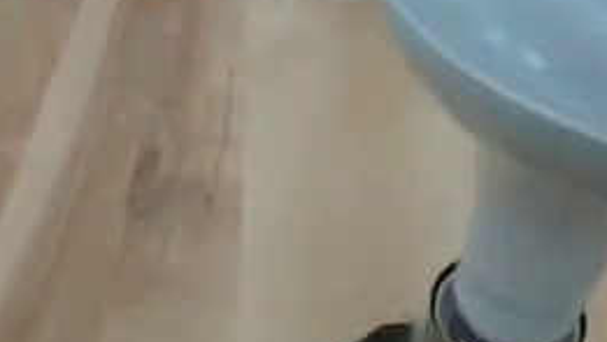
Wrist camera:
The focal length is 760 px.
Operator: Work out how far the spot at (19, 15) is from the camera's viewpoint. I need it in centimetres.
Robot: about 41.7 centimetres
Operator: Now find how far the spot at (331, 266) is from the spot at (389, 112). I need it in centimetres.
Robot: about 10.5 centimetres
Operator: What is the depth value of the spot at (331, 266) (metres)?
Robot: about 0.292 metres
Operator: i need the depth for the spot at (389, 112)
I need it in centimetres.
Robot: about 36.9 centimetres
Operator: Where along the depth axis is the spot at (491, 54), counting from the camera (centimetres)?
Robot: about 10.0 centimetres
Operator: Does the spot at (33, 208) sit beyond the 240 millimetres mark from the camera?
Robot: yes
